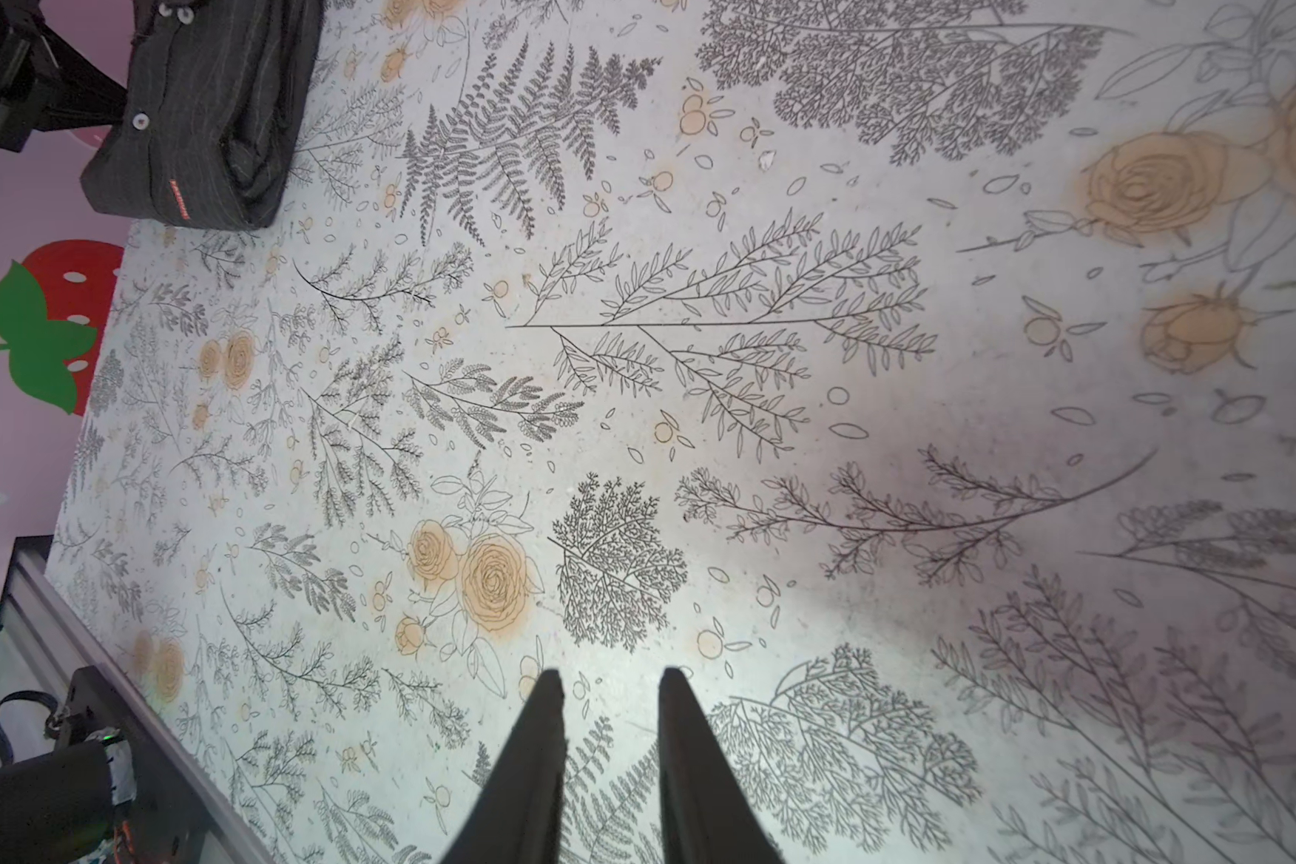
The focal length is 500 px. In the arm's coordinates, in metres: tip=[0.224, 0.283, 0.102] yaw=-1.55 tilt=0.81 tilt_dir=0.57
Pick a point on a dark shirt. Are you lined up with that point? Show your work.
Dark shirt: at (208, 114)
Where the gripper would land if lowered vertically: (729, 620)
Offset right in the picture ≈ -0.314 m
Offset up in the picture ≈ 0.275 m
Picture right, in the arm's axes = (cos(yaw), sin(yaw)) = (cos(-1.55), sin(-1.55)) = (0.021, -1.000)
Picture up, in the arm's axes = (-sin(yaw), cos(yaw)) = (1.000, 0.021)
Move = offset right * picture right + offset up * picture up = -0.314 * (0.021, -1.000) + 0.275 * (1.000, 0.021) = (0.268, 0.320) m
Target = tip + move = (0.224, 0.283) + (0.268, 0.320) = (0.492, 0.603) m
Distance to move = sqrt(0.268^2 + 0.320^2) = 0.417 m
Lined up (within 0.02 m)? 0.417 >= 0.02, so no
